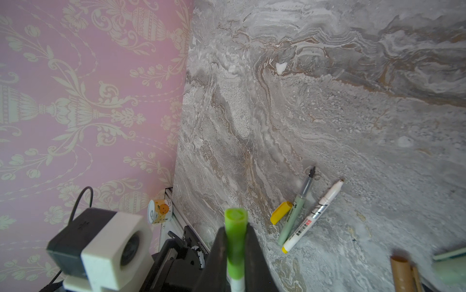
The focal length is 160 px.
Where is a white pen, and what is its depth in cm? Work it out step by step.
Location: (308, 222)
Opposite edges: (283, 252), (343, 180)
Apparent span = sqrt((343 - 283)^2 + (252 - 180)^2) = 94 px
True span: about 12.7 cm
Distance = focal length * true span / apparent span = 160 * 12.7 / 94 = 21.6 cm
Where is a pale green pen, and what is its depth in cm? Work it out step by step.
Location: (300, 200)
Opposite edges: (279, 244), (315, 167)
Apparent span = sqrt((315 - 279)^2 + (244 - 167)^2) = 85 px
True span: about 12.0 cm
Distance = focal length * true span / apparent span = 160 * 12.0 / 85 = 22.6 cm
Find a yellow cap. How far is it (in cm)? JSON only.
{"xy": [285, 206], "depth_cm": 23.5}
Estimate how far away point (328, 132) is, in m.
0.20
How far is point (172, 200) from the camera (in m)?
0.58
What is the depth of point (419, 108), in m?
0.15
